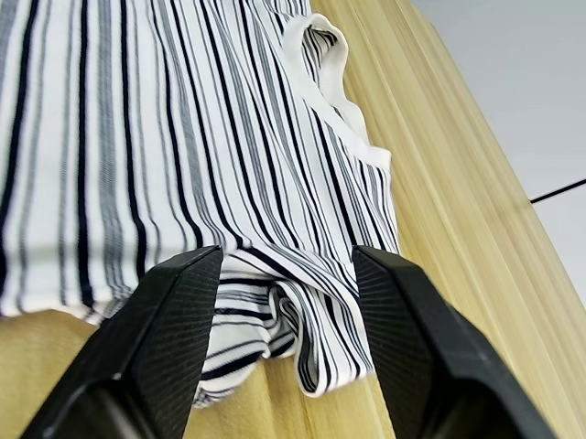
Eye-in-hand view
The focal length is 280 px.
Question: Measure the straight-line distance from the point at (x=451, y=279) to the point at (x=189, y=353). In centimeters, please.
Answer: 28.1 cm

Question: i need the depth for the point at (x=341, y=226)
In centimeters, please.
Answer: 21.3 cm

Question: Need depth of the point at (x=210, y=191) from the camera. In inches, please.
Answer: 5.9 in

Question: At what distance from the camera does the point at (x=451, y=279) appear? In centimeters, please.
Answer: 28.2 cm

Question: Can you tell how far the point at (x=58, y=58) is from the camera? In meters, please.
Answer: 0.127 m

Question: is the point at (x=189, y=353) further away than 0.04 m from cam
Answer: yes

